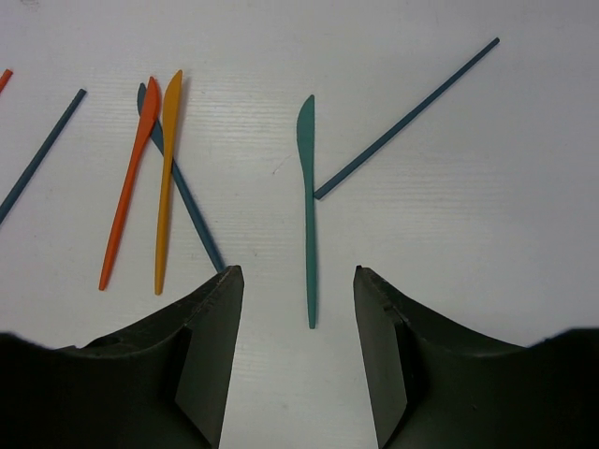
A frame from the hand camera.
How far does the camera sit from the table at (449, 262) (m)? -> approx. 0.290 m
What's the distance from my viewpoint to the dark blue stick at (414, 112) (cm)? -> approx. 28.9 cm
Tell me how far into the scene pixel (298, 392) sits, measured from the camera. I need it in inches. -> approx. 12.0 in
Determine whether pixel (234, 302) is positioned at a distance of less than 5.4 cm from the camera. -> no
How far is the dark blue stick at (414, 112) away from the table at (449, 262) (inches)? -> approx. 4.8 in
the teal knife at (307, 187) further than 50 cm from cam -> no
